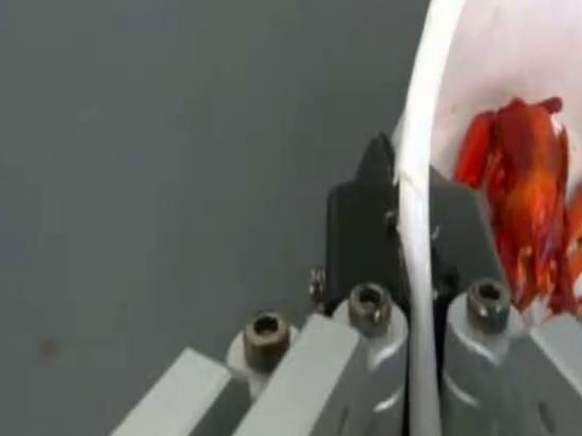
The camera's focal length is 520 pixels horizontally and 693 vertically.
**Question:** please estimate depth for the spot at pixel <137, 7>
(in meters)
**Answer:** Looks like 0.256 m.

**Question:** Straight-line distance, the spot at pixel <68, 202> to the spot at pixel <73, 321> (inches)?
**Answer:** It comes to 1.5 in.

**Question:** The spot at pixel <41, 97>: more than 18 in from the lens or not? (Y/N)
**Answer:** N

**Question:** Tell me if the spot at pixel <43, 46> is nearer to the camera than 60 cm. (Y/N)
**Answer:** Y

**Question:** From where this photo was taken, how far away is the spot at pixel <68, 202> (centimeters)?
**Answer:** Close to 22.3 cm.

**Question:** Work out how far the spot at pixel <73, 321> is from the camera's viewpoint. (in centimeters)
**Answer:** Approximately 20.9 cm.

